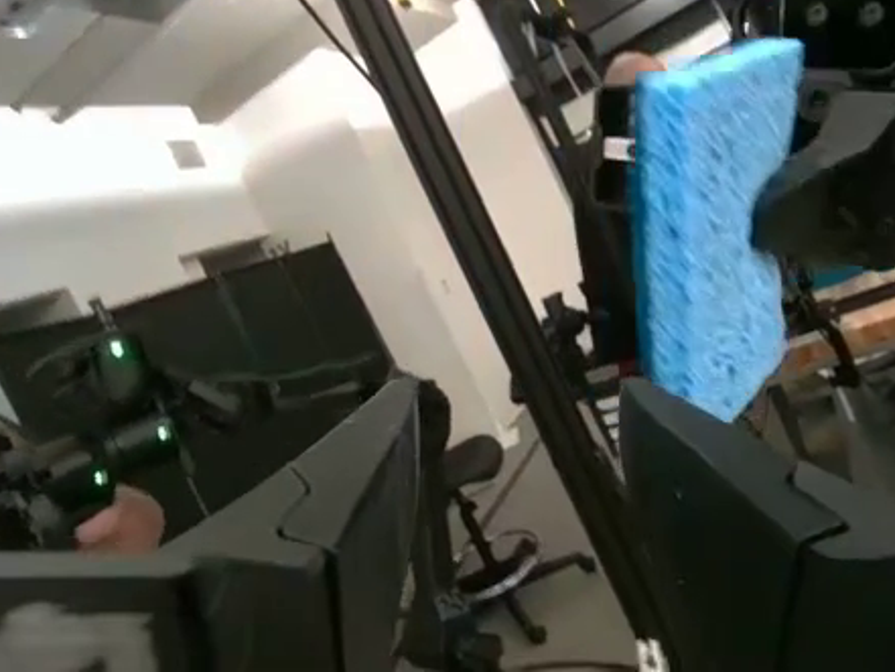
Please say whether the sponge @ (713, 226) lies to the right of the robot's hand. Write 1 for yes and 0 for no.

1

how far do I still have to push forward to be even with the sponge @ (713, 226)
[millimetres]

64 mm

